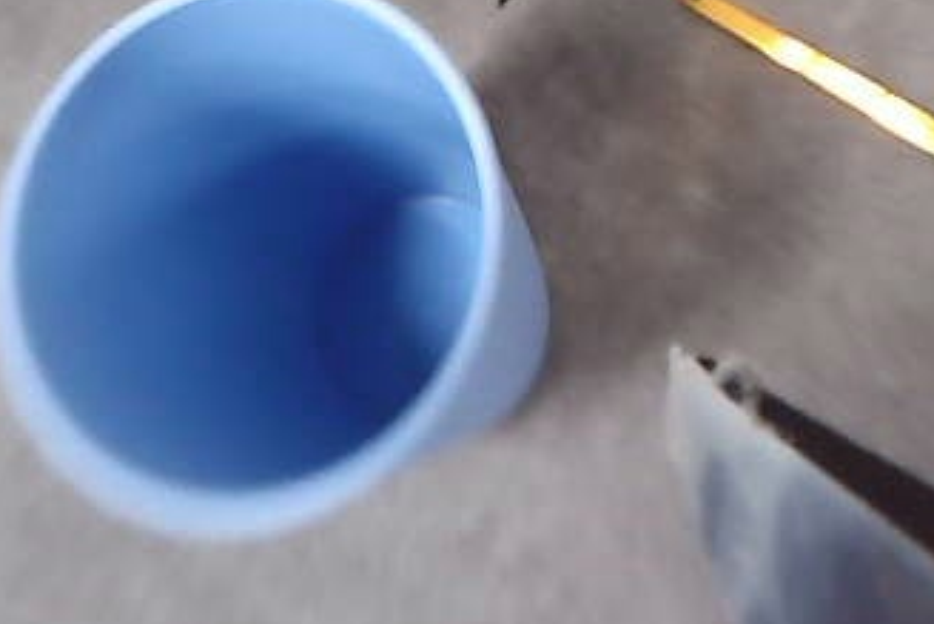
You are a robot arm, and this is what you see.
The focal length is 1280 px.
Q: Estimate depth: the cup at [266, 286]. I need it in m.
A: Looks like 0.277 m.
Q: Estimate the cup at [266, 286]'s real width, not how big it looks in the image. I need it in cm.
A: My estimate is 8.3 cm.
